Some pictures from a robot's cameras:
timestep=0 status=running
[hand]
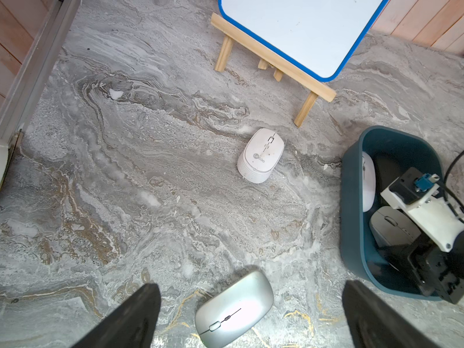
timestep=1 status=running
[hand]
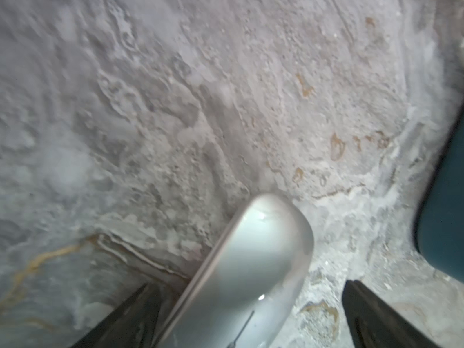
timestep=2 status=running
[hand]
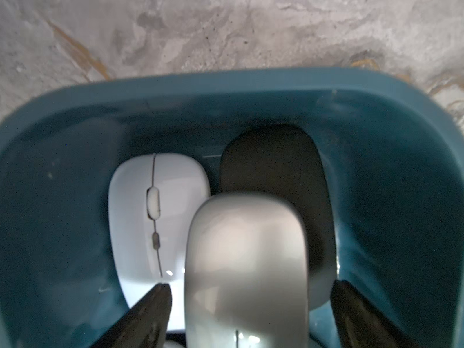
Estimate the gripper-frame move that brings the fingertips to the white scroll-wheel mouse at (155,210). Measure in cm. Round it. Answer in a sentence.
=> The three-part move needed to put the fingertips on the white scroll-wheel mouse at (155,210) is 5 centimetres left, 3 centimetres up and 2 centimetres forward.
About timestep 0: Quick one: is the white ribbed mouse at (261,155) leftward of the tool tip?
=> No.
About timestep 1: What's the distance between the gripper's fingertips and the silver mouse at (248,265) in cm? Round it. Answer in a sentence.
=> From the end effector fingertips to the silver mouse at (248,265) it is 1 centimetre.
